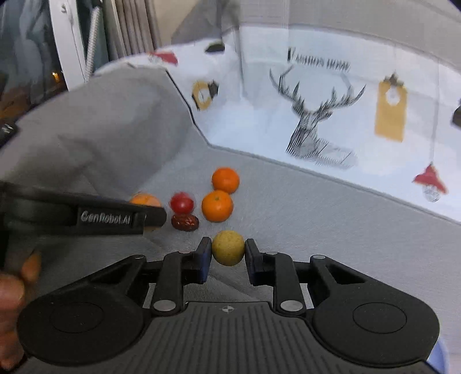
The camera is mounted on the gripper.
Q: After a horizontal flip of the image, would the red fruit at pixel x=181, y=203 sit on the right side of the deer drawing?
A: yes
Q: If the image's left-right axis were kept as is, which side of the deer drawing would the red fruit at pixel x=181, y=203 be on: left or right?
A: left
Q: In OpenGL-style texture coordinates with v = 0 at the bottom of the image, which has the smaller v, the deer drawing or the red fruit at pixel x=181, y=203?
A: the red fruit
